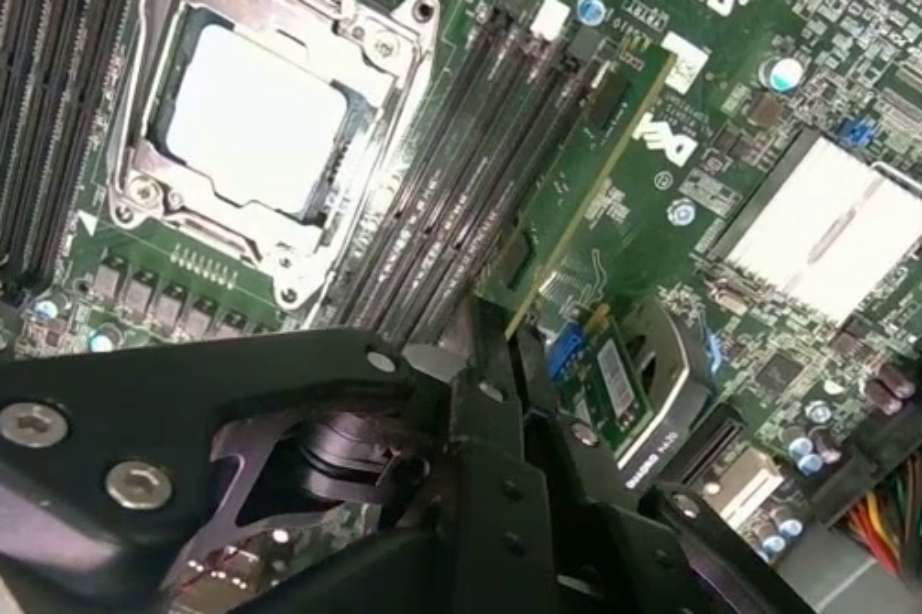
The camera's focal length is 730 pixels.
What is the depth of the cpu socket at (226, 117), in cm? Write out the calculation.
Actual size: about 7.8 cm
Edges: (122, 90), (388, 159)
Apparent size = sqrt((388 - 122)^2 + (159 - 90)^2) = 275 px
Depth = focal length * actual size / apparent size = 730 * 7.8 / 275 = 20.7 cm
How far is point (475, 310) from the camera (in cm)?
15.8
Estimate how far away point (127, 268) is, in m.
0.235
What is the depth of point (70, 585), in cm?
6.7
